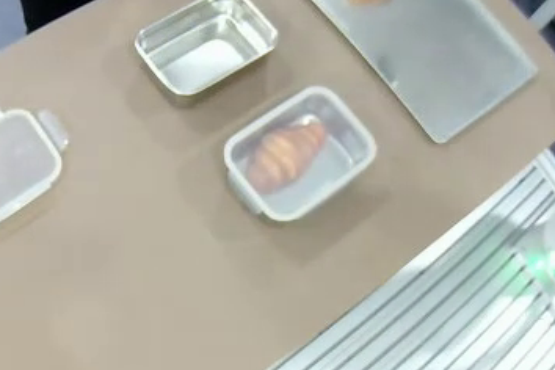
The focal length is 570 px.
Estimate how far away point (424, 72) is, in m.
0.840
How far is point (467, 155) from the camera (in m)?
0.810
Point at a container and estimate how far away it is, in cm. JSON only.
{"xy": [347, 151], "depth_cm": 78.0}
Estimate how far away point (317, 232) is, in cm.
75.7
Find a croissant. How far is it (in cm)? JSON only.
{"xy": [284, 154], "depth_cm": 73.6}
